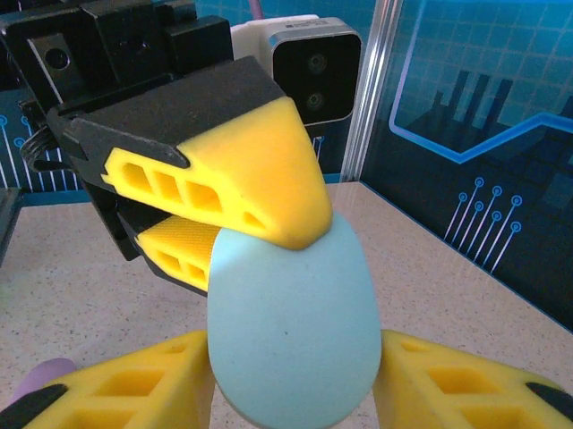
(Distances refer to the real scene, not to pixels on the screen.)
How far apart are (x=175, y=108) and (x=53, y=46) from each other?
0.144ft

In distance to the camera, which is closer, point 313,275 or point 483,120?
point 313,275

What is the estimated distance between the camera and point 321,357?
0.244 ft

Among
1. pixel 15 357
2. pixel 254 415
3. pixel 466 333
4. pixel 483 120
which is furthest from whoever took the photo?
pixel 483 120

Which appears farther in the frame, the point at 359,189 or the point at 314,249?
the point at 359,189

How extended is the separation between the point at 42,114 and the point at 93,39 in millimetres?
36

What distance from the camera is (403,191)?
2.611ft

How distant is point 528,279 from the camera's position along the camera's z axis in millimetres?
562

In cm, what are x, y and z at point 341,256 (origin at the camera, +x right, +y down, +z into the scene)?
(1.3, 0.9, 8.5)

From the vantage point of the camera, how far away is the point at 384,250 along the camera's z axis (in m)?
0.618

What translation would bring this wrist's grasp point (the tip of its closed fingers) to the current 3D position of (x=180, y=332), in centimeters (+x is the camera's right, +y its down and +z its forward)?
(-12.5, 9.8, 31.0)

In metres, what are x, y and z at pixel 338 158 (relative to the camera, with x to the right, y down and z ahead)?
(0.133, -0.155, 0.916)

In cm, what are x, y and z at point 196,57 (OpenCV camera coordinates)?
(-3.2, -5.5, 12.0)

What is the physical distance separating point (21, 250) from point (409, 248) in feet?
2.023

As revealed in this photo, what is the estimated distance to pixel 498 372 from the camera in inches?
2.60

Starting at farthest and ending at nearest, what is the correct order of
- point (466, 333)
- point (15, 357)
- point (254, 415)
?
point (466, 333) → point (15, 357) → point (254, 415)

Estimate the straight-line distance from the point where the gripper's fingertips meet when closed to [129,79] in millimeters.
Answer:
97

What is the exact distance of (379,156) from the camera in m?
0.857

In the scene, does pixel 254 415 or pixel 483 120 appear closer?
pixel 254 415

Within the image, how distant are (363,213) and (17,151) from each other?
65.6 cm

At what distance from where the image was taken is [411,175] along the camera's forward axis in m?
0.769

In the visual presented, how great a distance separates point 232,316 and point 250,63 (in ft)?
0.247

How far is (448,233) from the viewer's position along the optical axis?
27.33 inches

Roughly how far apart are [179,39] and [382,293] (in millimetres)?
469

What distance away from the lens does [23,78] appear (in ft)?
0.355

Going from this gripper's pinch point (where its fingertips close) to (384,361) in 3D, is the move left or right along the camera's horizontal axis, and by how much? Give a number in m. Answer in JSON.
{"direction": "right", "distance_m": 0.021}

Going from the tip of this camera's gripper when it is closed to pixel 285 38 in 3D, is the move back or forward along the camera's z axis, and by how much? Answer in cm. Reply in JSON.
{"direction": "forward", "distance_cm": 4.7}
